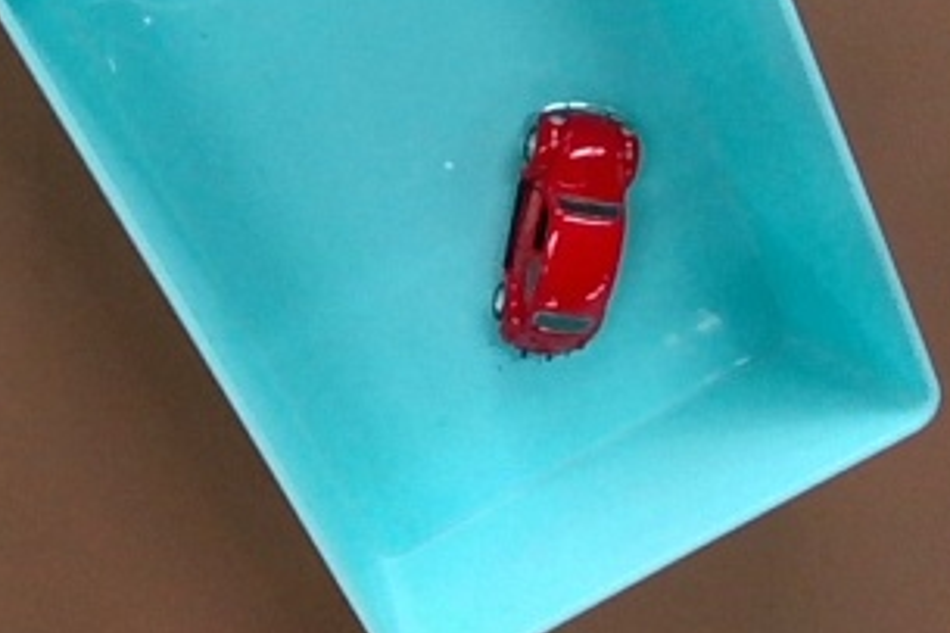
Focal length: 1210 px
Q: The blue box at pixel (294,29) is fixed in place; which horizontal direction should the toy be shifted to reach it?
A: left
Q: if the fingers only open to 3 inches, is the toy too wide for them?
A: no
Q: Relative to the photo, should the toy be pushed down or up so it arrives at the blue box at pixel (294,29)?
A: up
